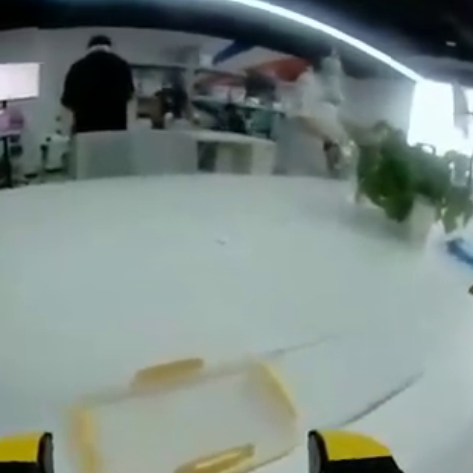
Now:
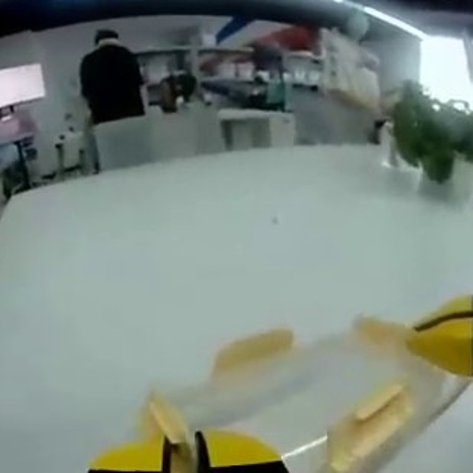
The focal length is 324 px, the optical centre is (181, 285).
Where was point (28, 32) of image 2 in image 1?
[34, 28]
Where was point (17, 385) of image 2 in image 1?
out of view
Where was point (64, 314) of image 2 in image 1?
[19, 309]
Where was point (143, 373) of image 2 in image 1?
[77, 368]
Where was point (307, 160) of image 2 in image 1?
[276, 190]
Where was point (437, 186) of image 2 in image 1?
[396, 225]
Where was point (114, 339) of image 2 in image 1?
[57, 337]
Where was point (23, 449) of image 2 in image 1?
out of view
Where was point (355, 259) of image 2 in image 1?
[294, 289]
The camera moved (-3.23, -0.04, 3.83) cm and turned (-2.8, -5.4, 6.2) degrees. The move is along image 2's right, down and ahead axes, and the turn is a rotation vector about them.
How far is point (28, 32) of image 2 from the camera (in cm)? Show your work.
Same point in image 1: (34, 28)
Lens distortion: too large to triangulate
Depth by eye ~ 270.1 cm
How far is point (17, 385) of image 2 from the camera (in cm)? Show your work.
Same point in image 1: out of view, so can't triangulate
Depth by eye ~ 26.9 cm
